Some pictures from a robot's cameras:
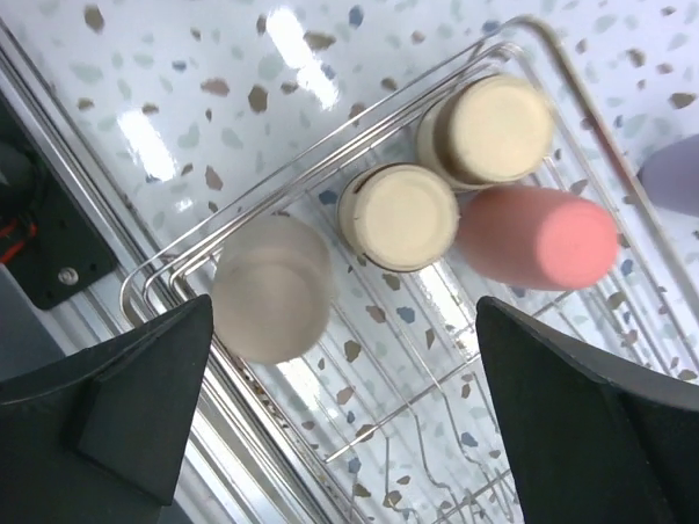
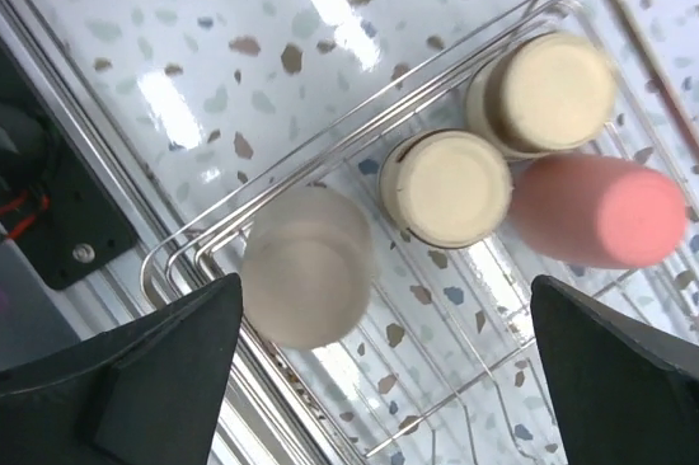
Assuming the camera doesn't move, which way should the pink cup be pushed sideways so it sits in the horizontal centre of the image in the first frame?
Left.
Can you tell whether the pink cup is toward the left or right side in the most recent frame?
Right.
